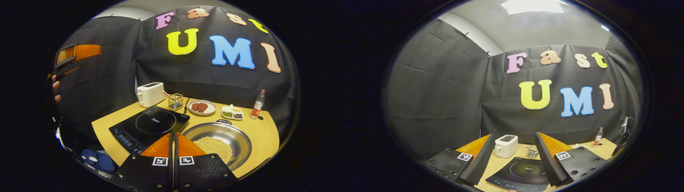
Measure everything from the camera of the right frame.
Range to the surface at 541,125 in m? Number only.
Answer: 0.754
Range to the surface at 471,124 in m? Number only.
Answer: 0.826
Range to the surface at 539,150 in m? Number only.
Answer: 0.102
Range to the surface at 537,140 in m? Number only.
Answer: 0.124
